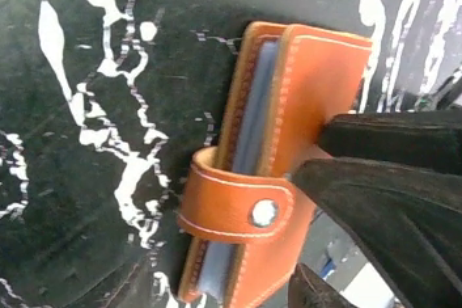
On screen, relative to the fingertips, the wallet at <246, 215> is higher.
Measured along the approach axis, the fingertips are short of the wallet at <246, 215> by 0.5 inches.
